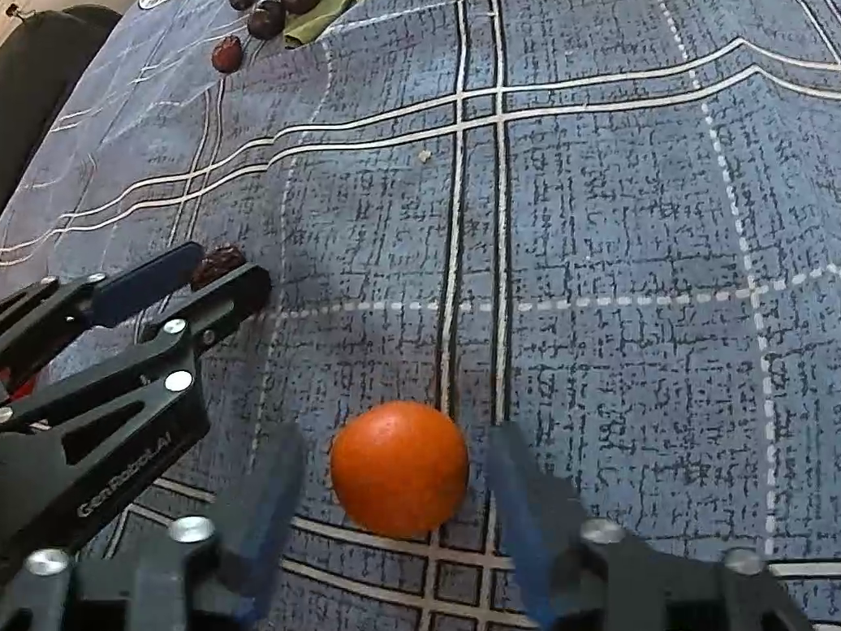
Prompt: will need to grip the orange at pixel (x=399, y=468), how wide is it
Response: 32mm

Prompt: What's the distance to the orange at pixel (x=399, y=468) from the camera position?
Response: 102mm

